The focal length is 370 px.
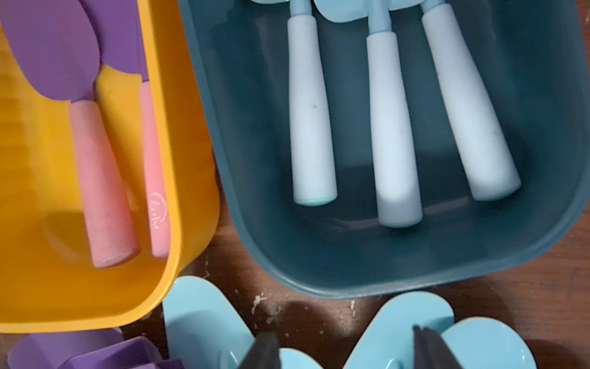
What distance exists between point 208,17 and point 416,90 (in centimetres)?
12.3

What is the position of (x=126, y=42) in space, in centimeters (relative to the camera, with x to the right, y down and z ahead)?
(-10.8, -8.7, 24.0)

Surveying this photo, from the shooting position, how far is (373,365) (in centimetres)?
24.0

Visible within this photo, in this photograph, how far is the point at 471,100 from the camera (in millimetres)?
188

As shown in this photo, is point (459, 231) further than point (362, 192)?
No

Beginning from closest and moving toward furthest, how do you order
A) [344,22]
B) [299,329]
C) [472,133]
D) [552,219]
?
[552,219] < [472,133] < [344,22] < [299,329]

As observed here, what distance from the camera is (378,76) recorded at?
0.634 ft

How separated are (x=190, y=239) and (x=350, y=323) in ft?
0.38

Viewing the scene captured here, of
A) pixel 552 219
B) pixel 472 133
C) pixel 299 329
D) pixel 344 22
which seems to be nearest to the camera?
pixel 552 219

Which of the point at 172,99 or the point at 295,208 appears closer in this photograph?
the point at 172,99

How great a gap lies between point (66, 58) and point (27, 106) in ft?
0.22

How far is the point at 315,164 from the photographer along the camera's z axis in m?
0.20

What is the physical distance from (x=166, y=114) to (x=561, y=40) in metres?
0.19

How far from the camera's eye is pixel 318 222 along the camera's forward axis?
23.1 cm

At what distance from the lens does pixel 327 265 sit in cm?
19.6

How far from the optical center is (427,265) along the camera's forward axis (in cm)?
17.0

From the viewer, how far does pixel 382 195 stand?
0.20m

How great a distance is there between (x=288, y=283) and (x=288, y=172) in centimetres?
7.1

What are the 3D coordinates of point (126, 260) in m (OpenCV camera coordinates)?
(-0.106, 0.044, 0.250)

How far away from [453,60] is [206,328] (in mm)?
223

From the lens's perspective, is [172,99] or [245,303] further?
[245,303]

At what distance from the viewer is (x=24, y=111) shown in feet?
0.95

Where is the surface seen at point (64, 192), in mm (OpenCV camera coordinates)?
(-171, 4, 290)
